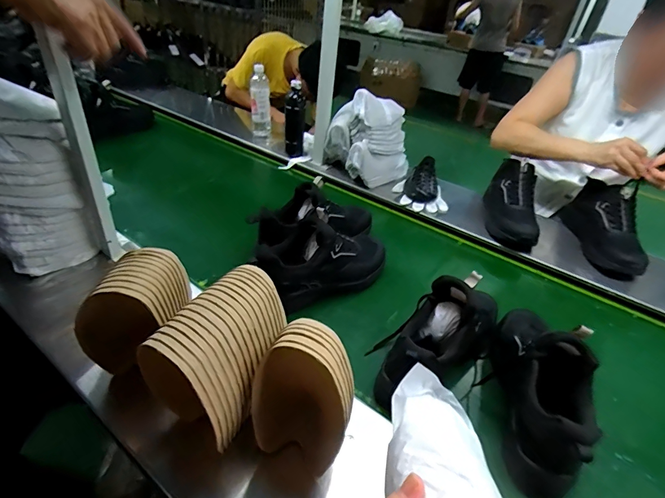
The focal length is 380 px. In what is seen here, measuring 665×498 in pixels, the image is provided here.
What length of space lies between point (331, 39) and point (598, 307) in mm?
862

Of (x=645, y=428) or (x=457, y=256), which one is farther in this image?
(x=457, y=256)

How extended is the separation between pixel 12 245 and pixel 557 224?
48.48 inches

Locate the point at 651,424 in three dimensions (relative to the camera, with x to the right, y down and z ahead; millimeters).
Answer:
(497, 274, 586)

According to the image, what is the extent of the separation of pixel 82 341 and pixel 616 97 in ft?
3.845

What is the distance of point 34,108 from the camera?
0.560m

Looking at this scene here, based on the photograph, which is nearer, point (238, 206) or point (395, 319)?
point (395, 319)

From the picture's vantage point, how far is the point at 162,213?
0.974 meters

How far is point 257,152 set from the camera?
4.156 ft

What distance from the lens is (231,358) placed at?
1.280 ft

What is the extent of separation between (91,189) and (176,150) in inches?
20.39

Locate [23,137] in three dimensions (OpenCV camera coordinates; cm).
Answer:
(-44.8, -16.2, 54.7)

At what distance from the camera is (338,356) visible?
0.395m

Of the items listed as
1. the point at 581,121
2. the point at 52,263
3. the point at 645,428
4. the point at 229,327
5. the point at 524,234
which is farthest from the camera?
the point at 581,121

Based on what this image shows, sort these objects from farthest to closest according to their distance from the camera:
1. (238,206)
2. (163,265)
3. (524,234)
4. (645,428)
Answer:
1. (238,206)
2. (524,234)
3. (645,428)
4. (163,265)

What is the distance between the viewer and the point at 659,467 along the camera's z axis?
1.708 feet

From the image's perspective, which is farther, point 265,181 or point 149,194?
point 265,181

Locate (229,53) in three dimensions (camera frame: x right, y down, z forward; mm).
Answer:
(-635, -1214, 2335)

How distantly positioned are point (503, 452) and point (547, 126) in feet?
2.673

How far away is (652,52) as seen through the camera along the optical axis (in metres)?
0.799

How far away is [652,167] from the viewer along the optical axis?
30.52 inches

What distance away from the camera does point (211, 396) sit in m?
0.371

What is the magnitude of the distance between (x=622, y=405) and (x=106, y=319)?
30.63 inches
